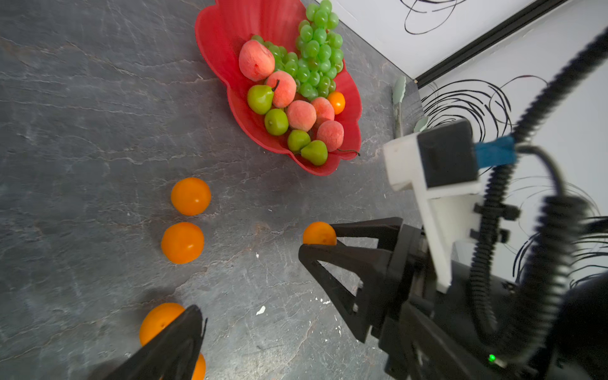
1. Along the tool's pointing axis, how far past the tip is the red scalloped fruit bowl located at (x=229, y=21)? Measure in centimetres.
24 centimetres ahead.
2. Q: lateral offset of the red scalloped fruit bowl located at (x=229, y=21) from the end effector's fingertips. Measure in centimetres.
It's 8 centimetres to the left.
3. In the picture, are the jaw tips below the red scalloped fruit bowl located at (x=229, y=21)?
Yes.
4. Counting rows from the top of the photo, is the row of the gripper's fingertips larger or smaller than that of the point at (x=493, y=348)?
The row number is smaller for the gripper's fingertips.
